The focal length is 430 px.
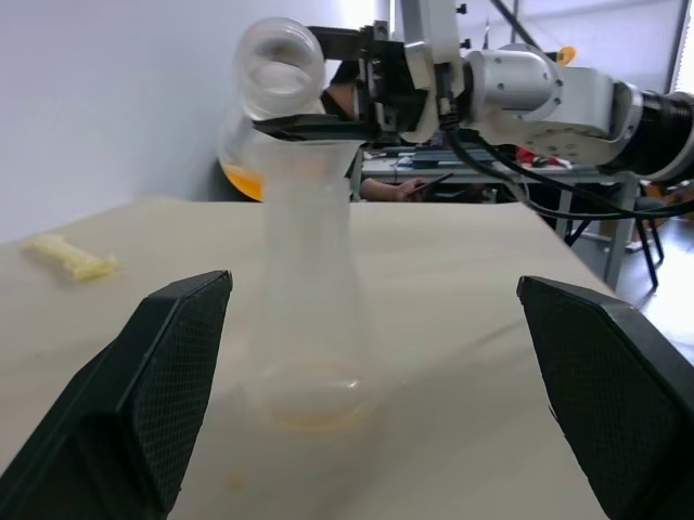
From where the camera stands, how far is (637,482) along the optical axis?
63 mm

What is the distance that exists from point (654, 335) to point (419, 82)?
7.87 inches

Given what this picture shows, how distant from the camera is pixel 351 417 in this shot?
23.5 cm

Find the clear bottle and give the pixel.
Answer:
[309,337]

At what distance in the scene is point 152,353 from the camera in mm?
63

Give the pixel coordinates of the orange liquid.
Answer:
(245, 176)

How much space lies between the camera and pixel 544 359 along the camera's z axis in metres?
0.089

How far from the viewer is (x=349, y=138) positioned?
213 millimetres

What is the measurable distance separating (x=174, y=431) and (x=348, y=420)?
0.177m

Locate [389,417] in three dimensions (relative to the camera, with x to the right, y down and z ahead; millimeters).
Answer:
(25, 87, 234)

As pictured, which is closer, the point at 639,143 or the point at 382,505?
the point at 382,505

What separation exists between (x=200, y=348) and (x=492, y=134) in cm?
27.1

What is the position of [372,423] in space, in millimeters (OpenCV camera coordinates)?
(16, 89, 230)

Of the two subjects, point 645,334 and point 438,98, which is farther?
point 438,98

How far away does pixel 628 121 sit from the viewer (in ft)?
0.930

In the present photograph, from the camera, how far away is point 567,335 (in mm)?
80

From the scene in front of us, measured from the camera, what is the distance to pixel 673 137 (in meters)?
0.295

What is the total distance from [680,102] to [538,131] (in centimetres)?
11.0

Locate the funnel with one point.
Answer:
(312,161)

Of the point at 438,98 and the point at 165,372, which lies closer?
the point at 165,372
